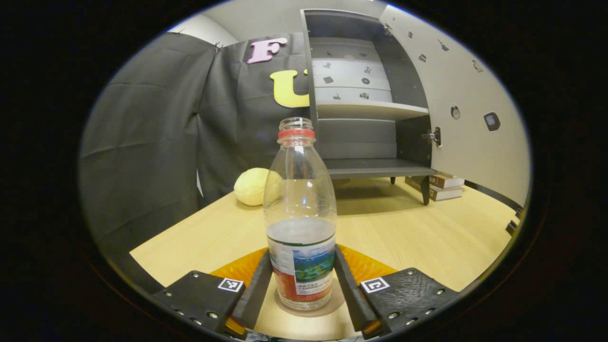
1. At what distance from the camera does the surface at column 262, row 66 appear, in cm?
It's about 74.5 cm away.
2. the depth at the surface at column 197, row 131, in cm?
It's 75.5 cm away.
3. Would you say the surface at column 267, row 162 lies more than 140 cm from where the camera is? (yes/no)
no
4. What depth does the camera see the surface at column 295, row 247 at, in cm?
Around 9.2 cm.
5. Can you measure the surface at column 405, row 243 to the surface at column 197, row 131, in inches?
Roughly 44.9 in.
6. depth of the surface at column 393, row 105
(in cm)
Approximately 32.1 cm.
